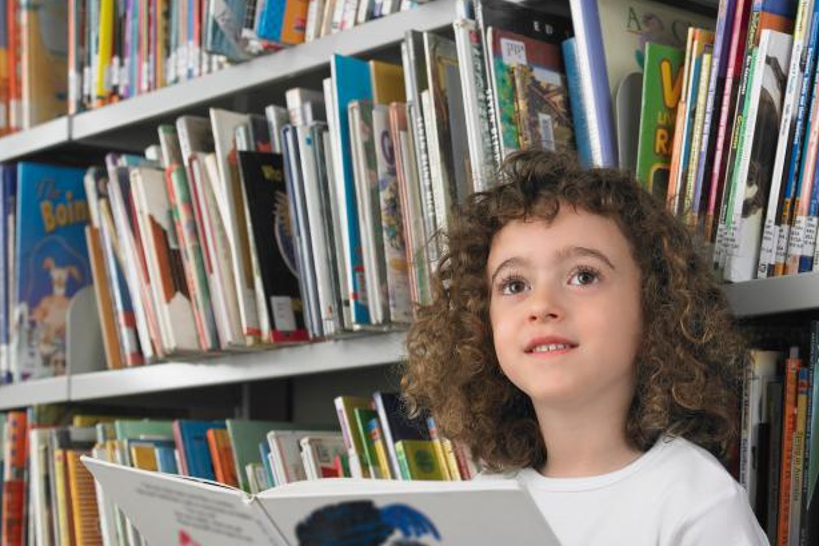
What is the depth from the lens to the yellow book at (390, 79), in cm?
152.1
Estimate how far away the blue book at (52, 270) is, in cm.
204.1
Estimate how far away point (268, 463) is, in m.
1.652
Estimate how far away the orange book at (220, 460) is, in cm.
173.1
